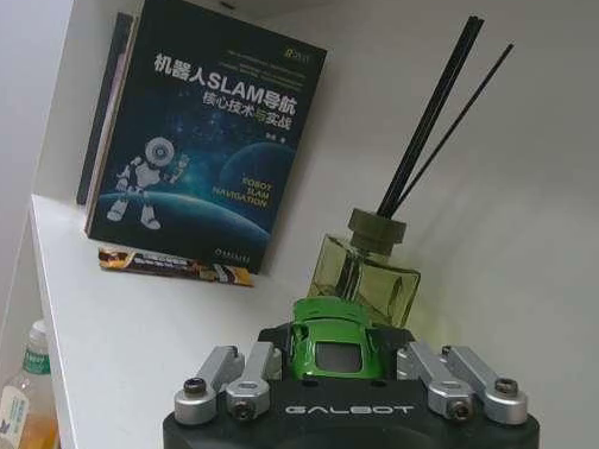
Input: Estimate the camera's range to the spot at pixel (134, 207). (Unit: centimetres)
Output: 52.1
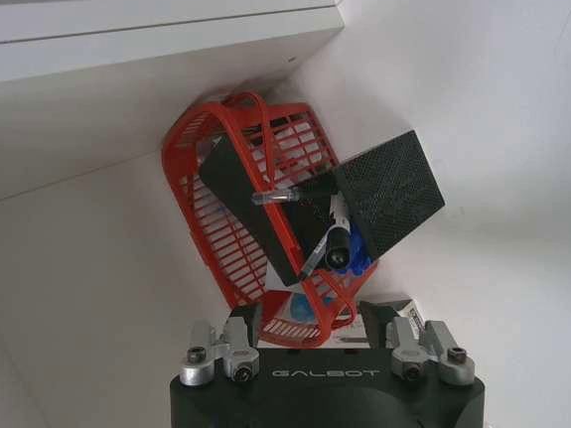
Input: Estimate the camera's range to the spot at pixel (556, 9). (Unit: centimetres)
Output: 22.2
